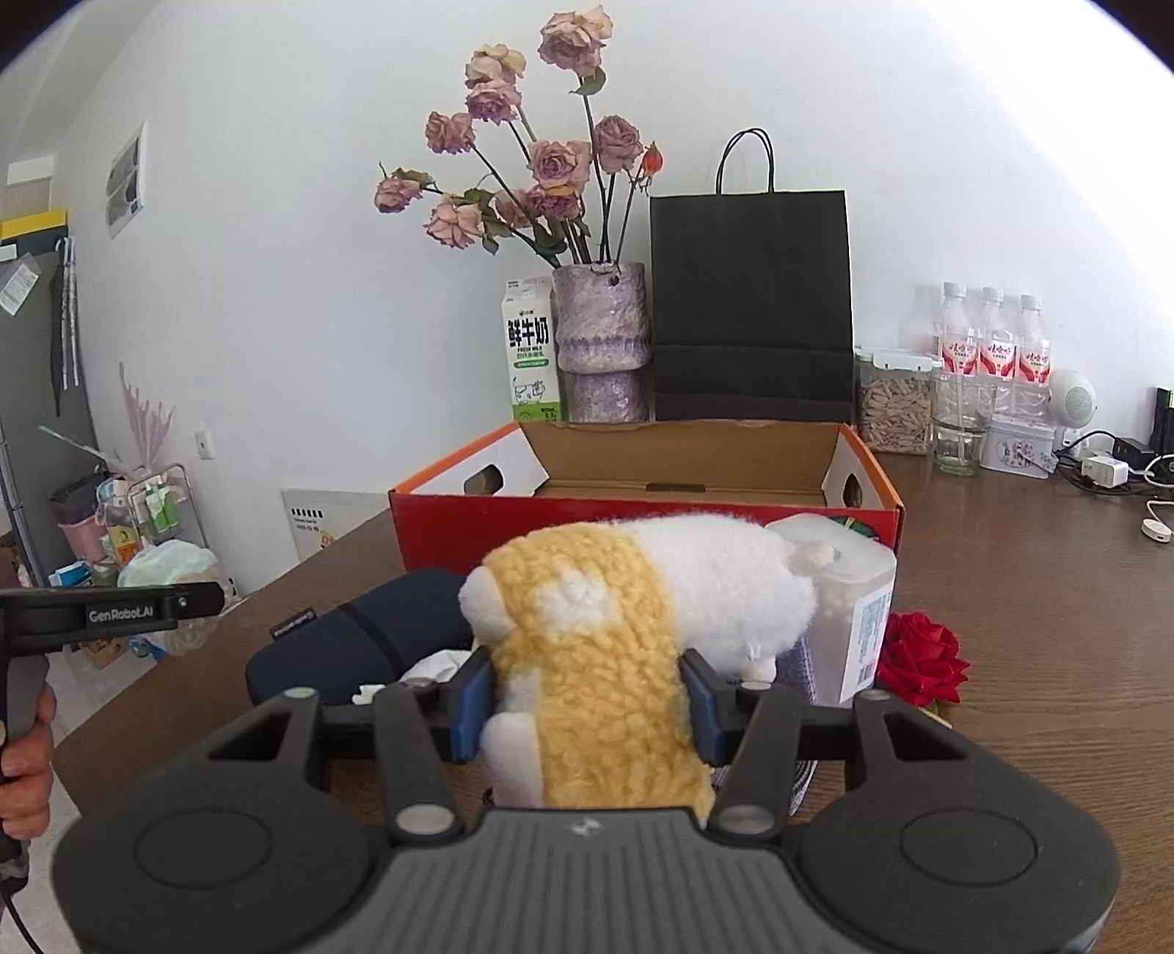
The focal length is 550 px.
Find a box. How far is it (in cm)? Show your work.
Position in the image: (527, 306)
Edges: (506, 352), (555, 348)
Size in the image = sqrt((555 - 506)**2 + (352 - 348)**2) = 49 px
Actual size ~ 7.2 cm
Depth = focal length * actual size / size in the image = 550 * 7.2 / 49 = 80.8 cm
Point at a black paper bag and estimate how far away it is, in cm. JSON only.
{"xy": [752, 279], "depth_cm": 60.2}
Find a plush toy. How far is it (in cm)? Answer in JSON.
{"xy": [585, 614], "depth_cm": 11.7}
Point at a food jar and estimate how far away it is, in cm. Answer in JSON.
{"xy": [894, 382], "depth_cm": 57.7}
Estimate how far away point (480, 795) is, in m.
0.215
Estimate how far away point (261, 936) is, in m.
0.033
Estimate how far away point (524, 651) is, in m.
0.117
